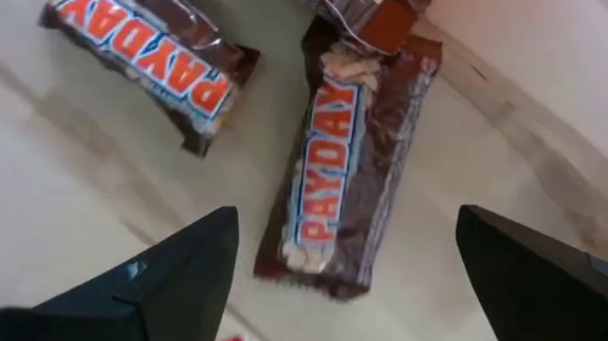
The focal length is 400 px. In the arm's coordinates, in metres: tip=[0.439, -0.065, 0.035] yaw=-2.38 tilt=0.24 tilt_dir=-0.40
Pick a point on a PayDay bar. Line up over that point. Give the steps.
PayDay bar: pixel (347, 174)
Where the gripper would land: (360, 209)
Gap right in the picture ≈ -0.004 m
Gap up in the picture ≈ 0.012 m
Picture right, in the arm's axes = (cos(yaw), sin(yaw)) = (cos(-2.38), sin(-2.38)) = (-0.724, -0.690)
Picture up, in the arm's axes = (-sin(yaw), cos(yaw)) = (0.690, -0.724)
Move = gap right × picture right + gap up × picture up = -0.004 × (-0.724, -0.690) + 0.012 × (0.690, -0.724) = (0.011, -0.006) m
Goal = tip + move = (0.439, -0.065) + (0.011, -0.006) = (0.450, -0.071) m
Distance to move = √(0.011² + (-0.006)²) = 0.013 m
Lined up already (within 0.02 m)? 0.013 < 0.02, so yes
